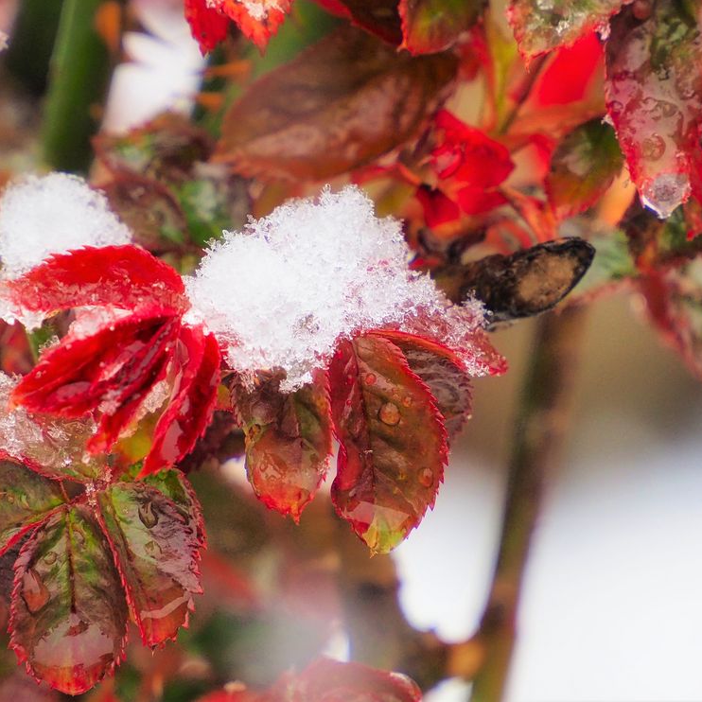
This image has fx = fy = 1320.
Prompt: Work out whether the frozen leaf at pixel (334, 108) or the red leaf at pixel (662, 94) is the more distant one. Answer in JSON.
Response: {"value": "frozen leaf"}

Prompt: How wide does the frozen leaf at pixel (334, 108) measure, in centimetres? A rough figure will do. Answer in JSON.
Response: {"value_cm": 2}

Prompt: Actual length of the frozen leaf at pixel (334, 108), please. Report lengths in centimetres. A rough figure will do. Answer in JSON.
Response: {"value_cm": 4}

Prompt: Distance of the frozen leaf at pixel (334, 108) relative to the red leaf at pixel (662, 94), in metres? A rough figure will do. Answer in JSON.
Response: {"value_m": 0.05}

